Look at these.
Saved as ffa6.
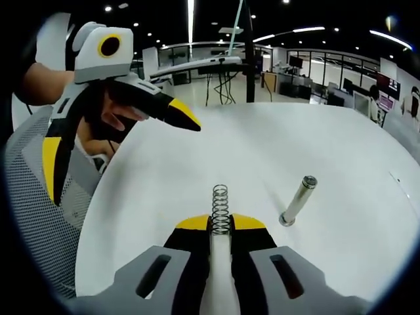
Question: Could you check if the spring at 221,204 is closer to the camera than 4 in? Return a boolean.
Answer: false

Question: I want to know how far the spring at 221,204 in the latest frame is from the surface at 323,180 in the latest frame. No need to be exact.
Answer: approx 6 in

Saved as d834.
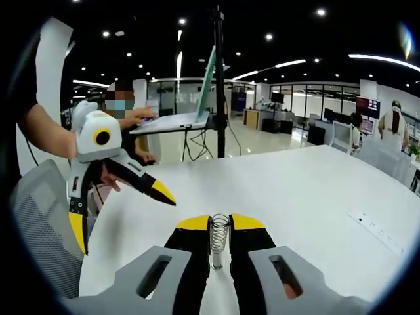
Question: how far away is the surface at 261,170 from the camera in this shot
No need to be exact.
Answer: 18 in or so.

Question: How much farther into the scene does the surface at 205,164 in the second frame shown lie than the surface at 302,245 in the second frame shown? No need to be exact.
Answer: Looks like 13 in.

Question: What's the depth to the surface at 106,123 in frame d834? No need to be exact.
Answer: It's roughly 5 in from the lens.

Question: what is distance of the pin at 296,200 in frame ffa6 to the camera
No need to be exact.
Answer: The depth is 4 in.

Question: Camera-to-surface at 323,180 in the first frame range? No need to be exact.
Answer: Somewhere near 6 in.

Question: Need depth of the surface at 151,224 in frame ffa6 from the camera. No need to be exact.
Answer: It's roughly 5 in from the lens.

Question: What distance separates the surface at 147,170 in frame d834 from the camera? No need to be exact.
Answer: 17 in.

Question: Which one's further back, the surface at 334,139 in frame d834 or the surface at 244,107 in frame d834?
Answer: The surface at 244,107 in frame d834.

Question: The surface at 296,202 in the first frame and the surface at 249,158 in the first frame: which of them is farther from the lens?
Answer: The surface at 249,158 in the first frame lies farther out.

